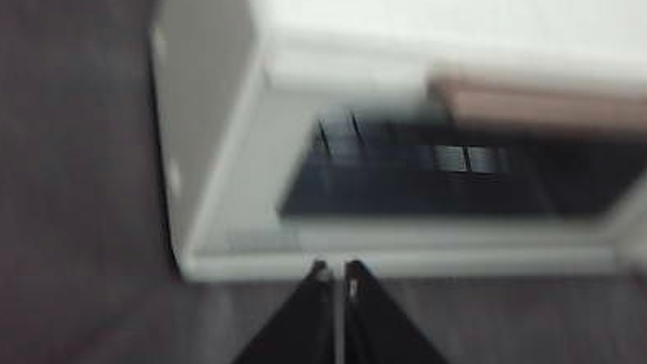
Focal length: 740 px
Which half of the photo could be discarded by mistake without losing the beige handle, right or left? left
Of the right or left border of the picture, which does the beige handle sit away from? left
